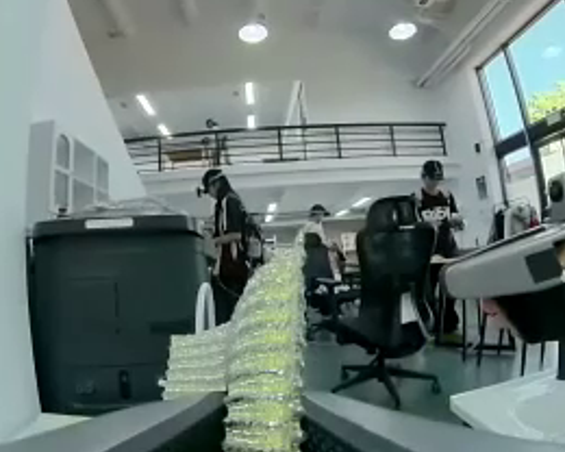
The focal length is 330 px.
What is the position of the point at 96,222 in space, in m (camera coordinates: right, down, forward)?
(-0.471, -0.009, 0.756)

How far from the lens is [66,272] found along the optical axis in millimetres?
778

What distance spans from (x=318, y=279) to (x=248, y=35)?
4.43m

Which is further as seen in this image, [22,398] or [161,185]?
[161,185]

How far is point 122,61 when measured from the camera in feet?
17.76

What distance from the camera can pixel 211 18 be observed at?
5.58 m

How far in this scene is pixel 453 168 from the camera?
259.86 inches

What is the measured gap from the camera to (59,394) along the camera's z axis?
2.390 ft

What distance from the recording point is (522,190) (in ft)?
17.24

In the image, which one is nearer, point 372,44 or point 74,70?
point 74,70

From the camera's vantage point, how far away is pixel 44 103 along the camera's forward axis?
1929 mm

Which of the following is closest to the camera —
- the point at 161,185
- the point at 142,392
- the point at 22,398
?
the point at 22,398

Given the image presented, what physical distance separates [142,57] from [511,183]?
734.2cm

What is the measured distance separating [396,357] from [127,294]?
1396mm

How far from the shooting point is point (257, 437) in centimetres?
9.3

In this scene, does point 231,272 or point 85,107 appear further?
point 85,107

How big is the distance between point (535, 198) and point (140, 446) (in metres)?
6.63

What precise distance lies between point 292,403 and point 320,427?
0.038ft

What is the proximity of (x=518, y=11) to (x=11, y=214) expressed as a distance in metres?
6.45

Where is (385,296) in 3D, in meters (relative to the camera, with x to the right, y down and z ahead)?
(0.528, 0.359, 1.618)

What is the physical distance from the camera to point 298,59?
6056 mm

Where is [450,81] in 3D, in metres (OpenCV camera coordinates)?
(3.626, -3.080, 6.322)

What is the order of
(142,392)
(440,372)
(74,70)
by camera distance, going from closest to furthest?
(142,392), (440,372), (74,70)
